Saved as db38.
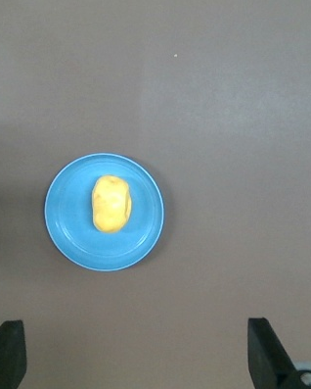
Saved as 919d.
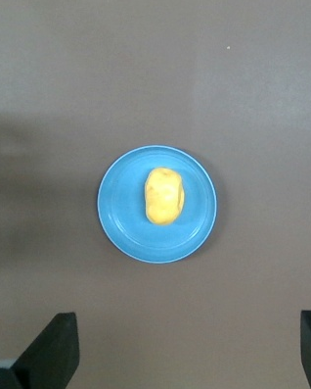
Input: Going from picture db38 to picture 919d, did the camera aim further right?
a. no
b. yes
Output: a.
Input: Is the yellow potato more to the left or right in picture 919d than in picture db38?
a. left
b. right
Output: b.
